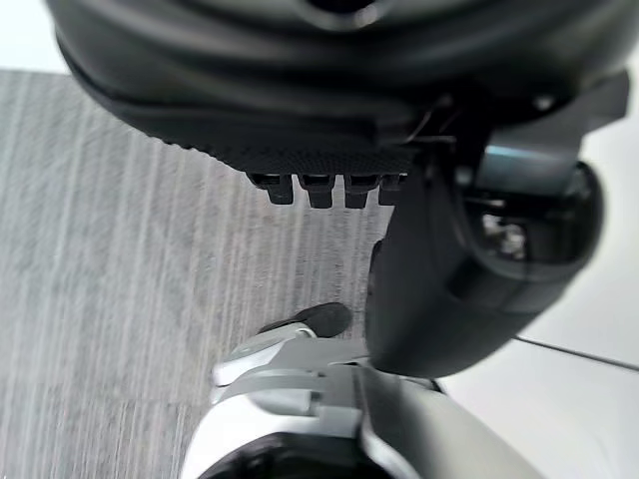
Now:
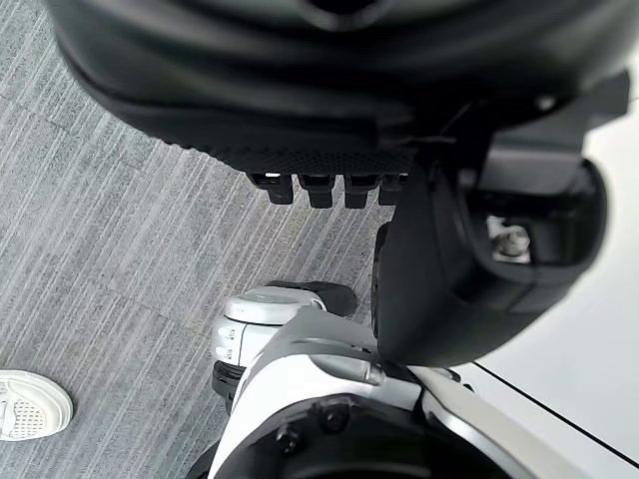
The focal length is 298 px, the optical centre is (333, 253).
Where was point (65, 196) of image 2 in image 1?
[48, 327]
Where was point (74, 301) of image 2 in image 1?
[88, 423]
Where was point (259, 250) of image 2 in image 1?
[239, 304]
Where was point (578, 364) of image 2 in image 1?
hidden
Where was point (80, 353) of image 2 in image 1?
[110, 471]
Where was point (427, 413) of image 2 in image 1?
moved
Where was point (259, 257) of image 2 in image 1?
[241, 311]
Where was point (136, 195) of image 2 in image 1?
[109, 300]
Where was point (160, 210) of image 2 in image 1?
[135, 304]
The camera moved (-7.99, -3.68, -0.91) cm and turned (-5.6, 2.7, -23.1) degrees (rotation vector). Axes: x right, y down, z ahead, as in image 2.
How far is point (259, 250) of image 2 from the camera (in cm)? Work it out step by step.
Match in image 1: (239, 304)
Lens distortion: small
With the camera's turn undone = (239, 304) rotated by (5.6, -2.7, 23.1) degrees = (217, 232)
Shift in x = 217 - 259 = -42 px
Pixels from centre = 217 - 333 = -116 px
Depth = (focal length · move right - pixels from centre · move ahead) / shift = (298 · (-7.99) - (-116) · (-0.91)) / (-42) = (-2381.02 - 105.56) / (-42) = -2486.58 / (-42) = 59.2 cm
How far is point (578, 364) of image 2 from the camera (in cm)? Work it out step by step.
Match in image 1: hidden, so can't triangulate
Depth ≈ 29.3 cm
